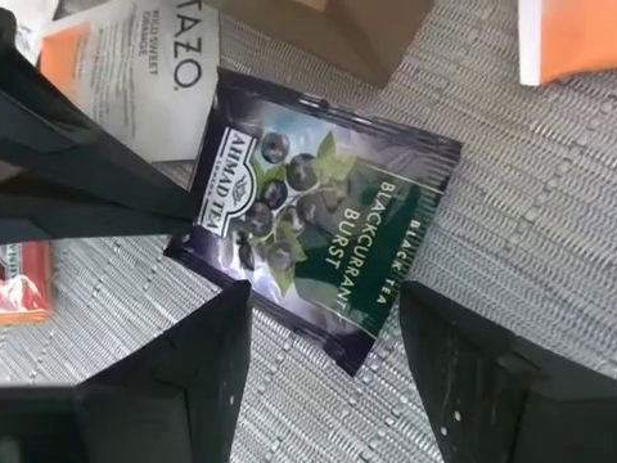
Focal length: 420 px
Which way is the orange packet @ (582, 36), left or right of the gripper jaws?
Answer: Right
Is moving up or moving down in the wrist cam view what aims the gripper at the orange packet @ (582, 36)?
Answer: Up
